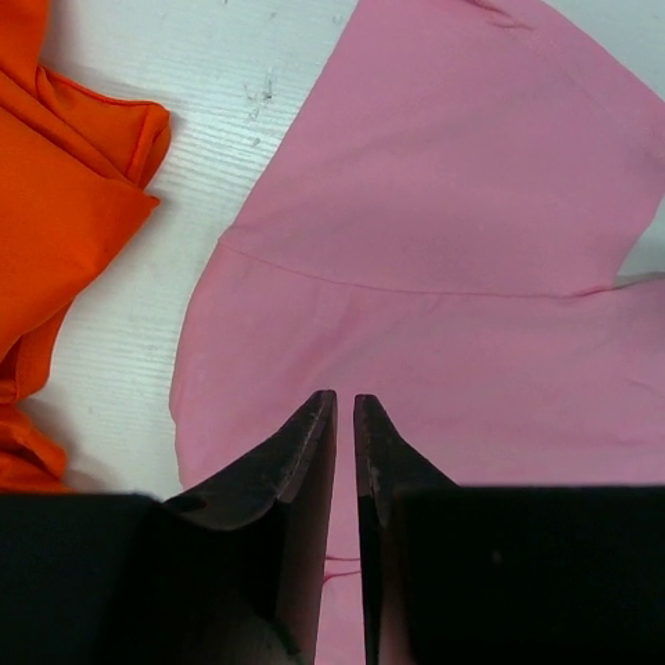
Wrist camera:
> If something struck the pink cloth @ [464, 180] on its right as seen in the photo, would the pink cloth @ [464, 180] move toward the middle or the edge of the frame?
the middle
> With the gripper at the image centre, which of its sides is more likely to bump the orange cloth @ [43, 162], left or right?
left
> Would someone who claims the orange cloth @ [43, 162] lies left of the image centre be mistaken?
no
